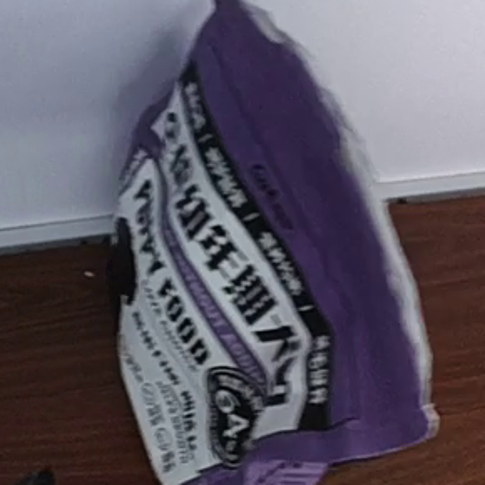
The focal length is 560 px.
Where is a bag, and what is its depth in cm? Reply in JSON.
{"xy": [276, 348], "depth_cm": 28.0}
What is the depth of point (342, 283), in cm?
23.3
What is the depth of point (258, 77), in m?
0.271
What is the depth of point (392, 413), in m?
0.191
